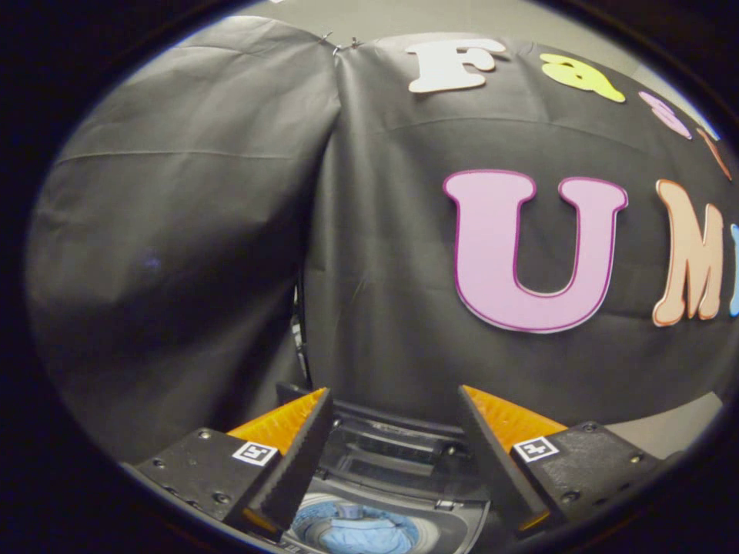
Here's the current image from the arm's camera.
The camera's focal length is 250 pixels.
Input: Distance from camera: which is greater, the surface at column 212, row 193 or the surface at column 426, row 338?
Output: The surface at column 426, row 338.
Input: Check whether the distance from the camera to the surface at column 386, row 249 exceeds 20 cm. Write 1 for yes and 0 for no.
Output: 1
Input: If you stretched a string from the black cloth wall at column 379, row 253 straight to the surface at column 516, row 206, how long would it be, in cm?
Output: 25.0 cm.
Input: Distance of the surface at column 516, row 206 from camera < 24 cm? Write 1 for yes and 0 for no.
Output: 0
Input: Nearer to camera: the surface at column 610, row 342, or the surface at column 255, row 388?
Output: The surface at column 610, row 342.
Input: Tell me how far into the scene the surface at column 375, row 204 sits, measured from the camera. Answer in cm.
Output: 43.9 cm.
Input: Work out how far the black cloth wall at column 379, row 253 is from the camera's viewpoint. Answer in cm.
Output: 44.5 cm.
